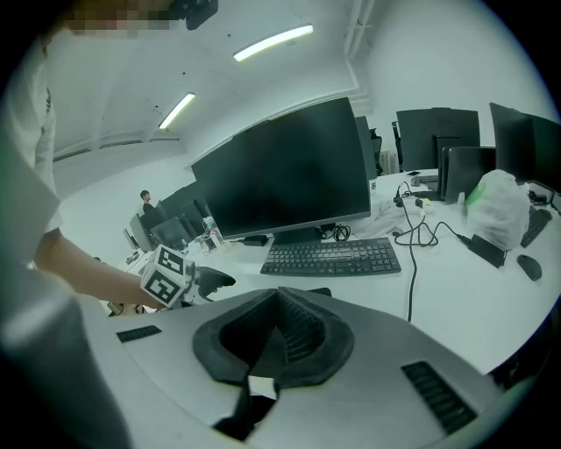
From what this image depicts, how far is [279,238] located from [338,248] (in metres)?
0.25

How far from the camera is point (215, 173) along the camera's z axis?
1.327ft

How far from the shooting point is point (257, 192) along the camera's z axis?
396mm

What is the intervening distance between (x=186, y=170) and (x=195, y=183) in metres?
3.71

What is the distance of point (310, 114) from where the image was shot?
26.6cm

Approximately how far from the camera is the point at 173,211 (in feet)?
3.44

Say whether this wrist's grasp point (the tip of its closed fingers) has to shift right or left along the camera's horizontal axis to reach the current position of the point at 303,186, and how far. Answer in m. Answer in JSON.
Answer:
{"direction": "right", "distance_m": 0.076}

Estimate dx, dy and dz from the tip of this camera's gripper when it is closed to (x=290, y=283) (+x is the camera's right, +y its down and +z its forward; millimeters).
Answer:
(43, 130, 271)

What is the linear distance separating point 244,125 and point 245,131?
11.284 feet

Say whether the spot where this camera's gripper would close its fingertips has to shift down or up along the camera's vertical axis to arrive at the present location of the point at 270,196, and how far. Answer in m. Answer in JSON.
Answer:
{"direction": "up", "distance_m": 0.132}

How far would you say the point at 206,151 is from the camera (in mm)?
3066

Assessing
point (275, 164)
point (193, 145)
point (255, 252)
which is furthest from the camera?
point (193, 145)

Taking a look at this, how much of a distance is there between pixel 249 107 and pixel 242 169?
3476 millimetres

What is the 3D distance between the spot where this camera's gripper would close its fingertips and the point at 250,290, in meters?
0.35

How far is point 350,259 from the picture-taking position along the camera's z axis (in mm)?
353

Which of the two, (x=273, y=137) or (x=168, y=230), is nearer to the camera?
(x=273, y=137)

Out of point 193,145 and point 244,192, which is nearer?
point 244,192

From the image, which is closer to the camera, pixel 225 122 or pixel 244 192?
pixel 244 192

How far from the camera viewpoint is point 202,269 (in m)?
0.29

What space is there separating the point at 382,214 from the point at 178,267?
70.5 centimetres

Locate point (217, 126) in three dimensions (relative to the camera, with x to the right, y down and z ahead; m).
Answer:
(-1.656, -2.636, 2.959)

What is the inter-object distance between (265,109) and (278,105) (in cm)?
32.2

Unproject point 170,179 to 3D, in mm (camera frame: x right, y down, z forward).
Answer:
(-3131, -1270, 3108)

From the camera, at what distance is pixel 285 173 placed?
13.70 inches

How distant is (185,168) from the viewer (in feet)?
11.63

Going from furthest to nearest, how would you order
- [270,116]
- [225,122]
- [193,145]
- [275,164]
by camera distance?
[193,145], [225,122], [270,116], [275,164]

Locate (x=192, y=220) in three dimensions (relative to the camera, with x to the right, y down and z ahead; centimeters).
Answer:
(-74.5, -2.2, 102.9)
